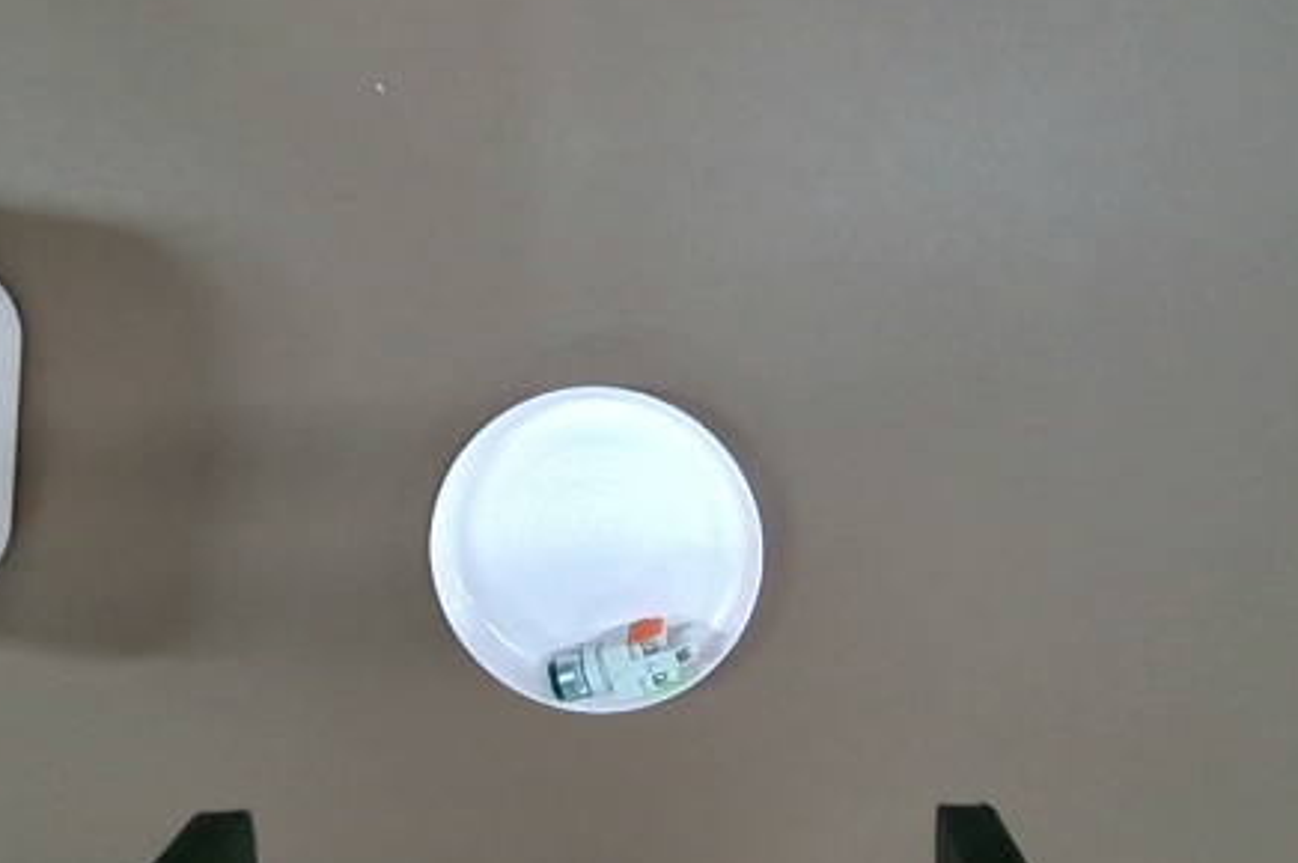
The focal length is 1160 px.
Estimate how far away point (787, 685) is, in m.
0.660
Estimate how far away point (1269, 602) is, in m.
0.639
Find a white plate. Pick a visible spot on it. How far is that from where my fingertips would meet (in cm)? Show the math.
Where the fingertips would meet: pixel (597, 828), depth ≈ 16.4 cm
White plate: pixel (590, 510), depth ≈ 64.7 cm
Forward = object depth - fingertip depth = 64.7 - 16.4 = 48.3 cm
Right of the fingertips ≈ -3.6 cm
Down from the fingertips ≈ -0.3 cm
Total distance = sqrt(forward^2 + right^2 + down^2) = sqrt(48.3^2 + (-3.6)^2 + (-0.3)^2) = 48.4 cm
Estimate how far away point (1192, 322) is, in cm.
62.3
